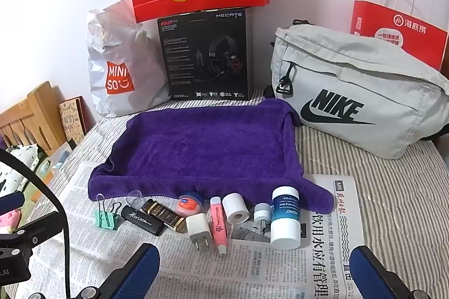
Query: Would a gripper moving from the white charger plug to the blue-and-white bottle at [284, 218] need to go rightward in the frame? Answer in JSON.
Result: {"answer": "yes"}
Query: After rotating the photo 90 degrees counterclockwise, is the white charger plug higher or lower than the blue-and-white bottle at [284, 218]? Answer in JSON.
Result: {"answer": "lower"}
Query: Suppose a fan blew on the red paper bag at [401, 31] from the side that faces the centre of the picture. Which way would it get pushed, right or left? Answer in JSON.
Result: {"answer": "right"}
